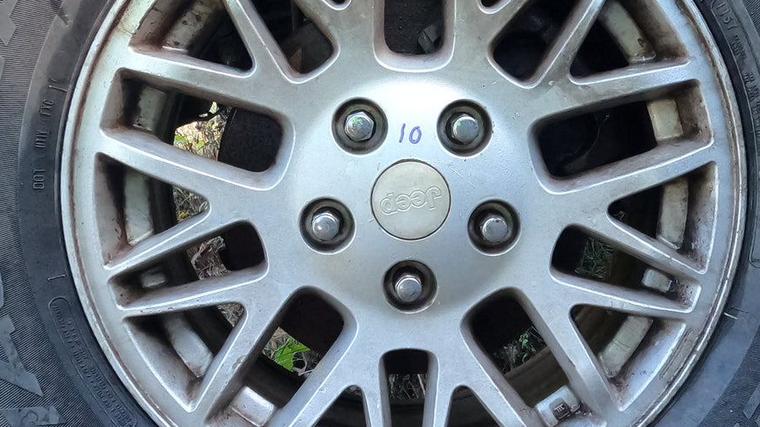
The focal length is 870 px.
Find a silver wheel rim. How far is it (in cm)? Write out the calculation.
Position in the image: (504, 189)
Opposite edges: (65, 154), (744, 199)
Apparent span = √((744 − 65)² + (199 − 154)²) = 680 px
Real span ≈ 47.3 cm
Distance = focal length × real span / apparent span = 870 × 47.3 / 680 = 60.5 cm
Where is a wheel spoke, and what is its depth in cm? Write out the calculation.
Position in the image: (179, 165)
Opposite edges: (97, 139), (268, 188)
Apparent span = √((268 − 97)² + (188 − 139)²) = 178 px
Real span ≈ 12.1 cm
Distance = focal length × real span / apparent span = 870 × 12.1 / 178 = 59.1 cm
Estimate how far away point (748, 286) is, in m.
0.61
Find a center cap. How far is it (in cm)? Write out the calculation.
Position in the image: (411, 199)
Opposite edges: (389, 167), (432, 232)
Apparent span = √((432 − 389)² + (232 − 167)²) = 78 px
Real span ≈ 5.4 cm
Distance = focal length × real span / apparent span = 870 × 5.4 / 78 = 60.2 cm
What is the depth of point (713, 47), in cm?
59.7
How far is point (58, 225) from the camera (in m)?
0.59
